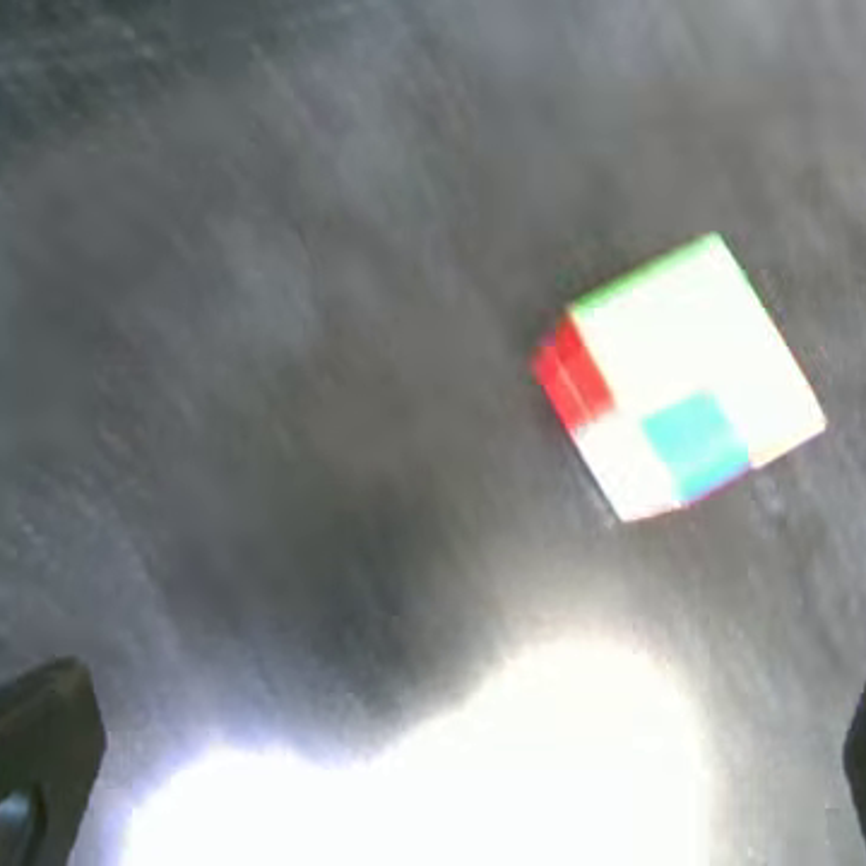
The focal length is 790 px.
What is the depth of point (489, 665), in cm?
24.0
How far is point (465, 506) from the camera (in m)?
0.25
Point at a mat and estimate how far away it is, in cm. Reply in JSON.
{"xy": [70, 337], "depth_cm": 24.2}
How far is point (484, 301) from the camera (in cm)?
26.2
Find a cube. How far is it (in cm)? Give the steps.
Pixel: (686, 381)
Edges: (616, 280), (730, 483)
Span in the image = sqrt((730 - 616)^2 + (483 - 280)^2) = 233 px
Actual span ≈ 6.3 cm
Distance = focal length * actual span / span in the image = 790 * 6.3 / 233 = 21.4 cm
